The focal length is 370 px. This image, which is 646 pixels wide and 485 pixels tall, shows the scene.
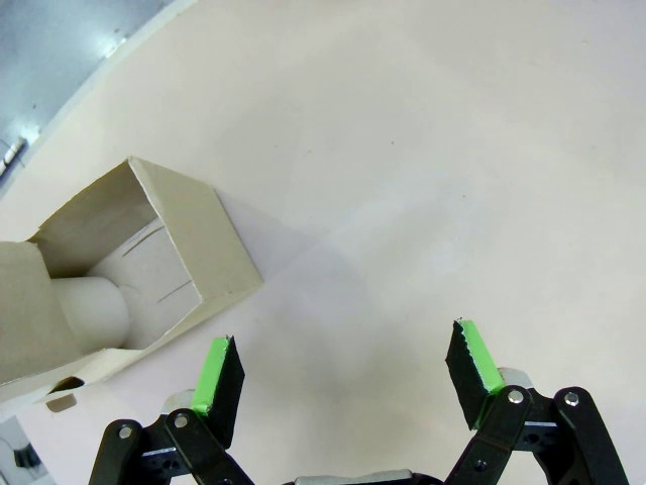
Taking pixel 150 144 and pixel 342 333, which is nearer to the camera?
pixel 342 333

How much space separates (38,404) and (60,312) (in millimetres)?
224

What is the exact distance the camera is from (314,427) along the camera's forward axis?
0.767 feet

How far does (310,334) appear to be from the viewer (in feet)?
0.779

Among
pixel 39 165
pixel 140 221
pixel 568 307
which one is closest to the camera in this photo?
pixel 568 307

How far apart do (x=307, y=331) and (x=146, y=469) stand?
0.523 ft

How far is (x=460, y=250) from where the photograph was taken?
0.745 feet

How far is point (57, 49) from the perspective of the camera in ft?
4.528

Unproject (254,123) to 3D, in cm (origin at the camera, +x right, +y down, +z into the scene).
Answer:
(-4.9, -8.9, 25.0)

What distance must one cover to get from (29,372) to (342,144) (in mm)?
227

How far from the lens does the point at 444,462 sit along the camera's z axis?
220 mm

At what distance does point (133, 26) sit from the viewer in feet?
4.255

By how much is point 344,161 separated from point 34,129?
1.915 m

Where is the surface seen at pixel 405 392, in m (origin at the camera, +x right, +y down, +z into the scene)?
(0.055, 0.096, 0.227)

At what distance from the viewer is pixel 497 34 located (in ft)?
0.753

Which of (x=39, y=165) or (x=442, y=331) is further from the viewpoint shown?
(x=39, y=165)

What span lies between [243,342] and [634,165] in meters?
0.330

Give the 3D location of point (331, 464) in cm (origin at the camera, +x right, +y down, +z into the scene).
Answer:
(0.6, 15.4, 23.1)

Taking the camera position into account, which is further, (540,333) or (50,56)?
(50,56)

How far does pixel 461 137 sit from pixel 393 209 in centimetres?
7.0

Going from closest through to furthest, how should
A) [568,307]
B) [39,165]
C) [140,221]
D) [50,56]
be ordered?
[568,307]
[140,221]
[39,165]
[50,56]

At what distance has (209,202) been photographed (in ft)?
0.744

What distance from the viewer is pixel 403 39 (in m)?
0.239
